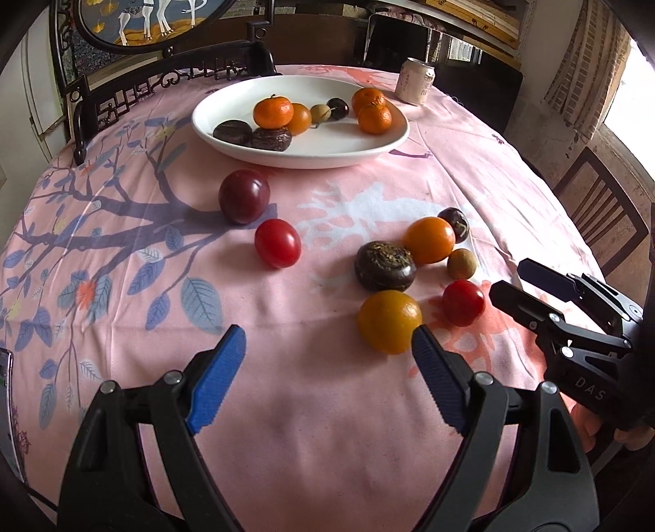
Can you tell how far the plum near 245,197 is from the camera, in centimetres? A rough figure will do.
The depth is 17 centimetres.

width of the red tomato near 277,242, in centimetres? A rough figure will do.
Maybe 3 centimetres.

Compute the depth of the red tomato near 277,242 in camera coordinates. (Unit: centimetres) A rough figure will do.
About 15 centimetres from the camera.

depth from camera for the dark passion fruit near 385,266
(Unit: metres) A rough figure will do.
The depth is 0.15 metres.

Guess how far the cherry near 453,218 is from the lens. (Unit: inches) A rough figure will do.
7 inches, roughly.

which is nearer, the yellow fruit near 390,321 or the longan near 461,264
The closer one is the yellow fruit.

